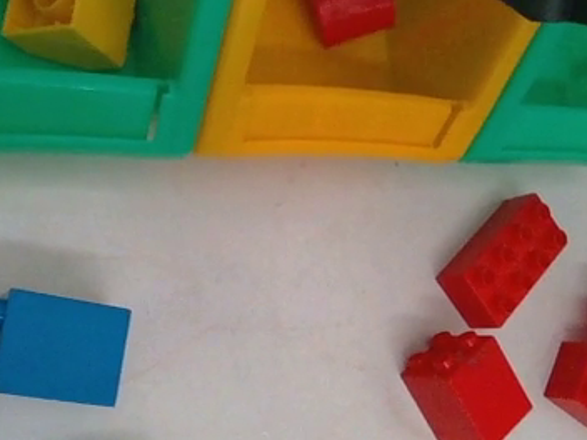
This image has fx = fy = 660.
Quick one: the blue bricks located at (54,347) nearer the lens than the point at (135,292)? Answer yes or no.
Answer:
Yes
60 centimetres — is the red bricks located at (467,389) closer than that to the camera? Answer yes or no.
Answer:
Yes
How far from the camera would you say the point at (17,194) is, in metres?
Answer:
0.227 metres
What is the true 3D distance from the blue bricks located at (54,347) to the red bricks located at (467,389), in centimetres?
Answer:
16.5 centimetres
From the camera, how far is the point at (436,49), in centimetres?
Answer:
28.4 centimetres
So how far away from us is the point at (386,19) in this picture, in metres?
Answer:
0.285 metres
